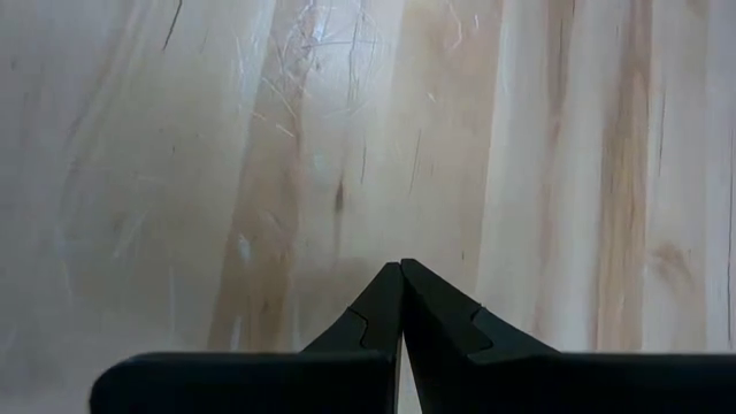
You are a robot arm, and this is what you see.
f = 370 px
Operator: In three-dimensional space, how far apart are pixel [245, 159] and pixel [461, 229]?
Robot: about 7.7 centimetres
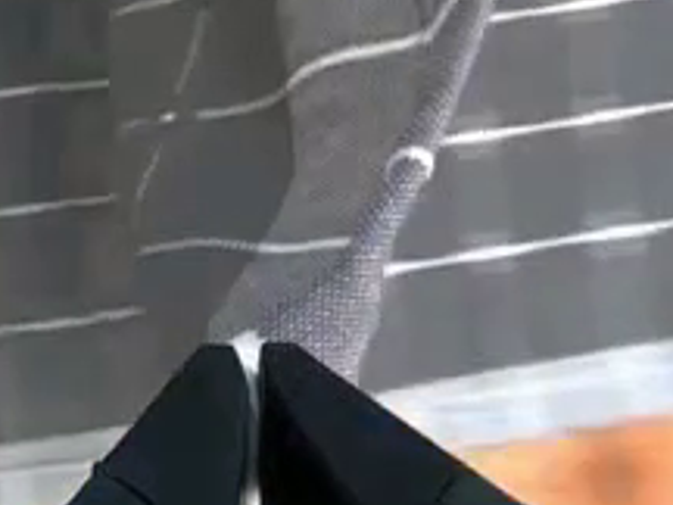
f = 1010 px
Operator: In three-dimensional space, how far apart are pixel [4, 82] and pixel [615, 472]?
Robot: about 19.3 centimetres
